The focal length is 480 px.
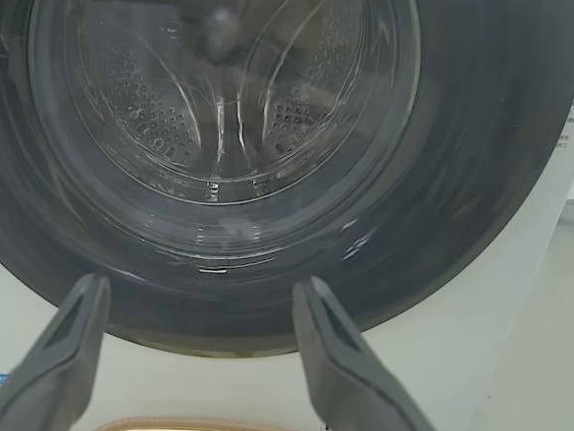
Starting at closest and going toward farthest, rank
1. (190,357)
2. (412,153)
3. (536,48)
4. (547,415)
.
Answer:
(536,48) → (412,153) → (190,357) → (547,415)

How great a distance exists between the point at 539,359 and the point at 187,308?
0.631 m

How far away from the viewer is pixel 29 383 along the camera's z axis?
0.073 metres

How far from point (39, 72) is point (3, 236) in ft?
0.458

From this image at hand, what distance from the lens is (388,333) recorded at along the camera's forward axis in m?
0.487

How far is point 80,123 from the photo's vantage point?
0.380m

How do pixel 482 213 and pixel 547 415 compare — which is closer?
pixel 482 213

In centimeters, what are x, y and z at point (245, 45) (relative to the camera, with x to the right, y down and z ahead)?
(-3.2, -13.3, 38.1)

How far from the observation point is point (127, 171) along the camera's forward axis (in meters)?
0.411

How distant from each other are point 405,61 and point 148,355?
358mm

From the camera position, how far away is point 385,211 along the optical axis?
40.1 centimetres

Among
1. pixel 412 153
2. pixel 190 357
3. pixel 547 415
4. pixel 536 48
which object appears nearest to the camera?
pixel 536 48

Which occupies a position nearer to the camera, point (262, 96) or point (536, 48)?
point (536, 48)

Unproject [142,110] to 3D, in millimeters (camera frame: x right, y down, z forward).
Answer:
(-120, -88, 394)

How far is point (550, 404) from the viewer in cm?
73.9

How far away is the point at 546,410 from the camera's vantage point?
0.727m

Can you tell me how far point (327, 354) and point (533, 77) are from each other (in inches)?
12.28

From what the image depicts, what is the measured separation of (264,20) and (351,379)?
0.339m

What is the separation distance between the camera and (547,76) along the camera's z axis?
0.335m

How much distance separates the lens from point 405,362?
507 mm

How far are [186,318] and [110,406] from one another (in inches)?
7.32

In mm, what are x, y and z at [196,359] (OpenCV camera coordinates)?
(-92, 148, 488)
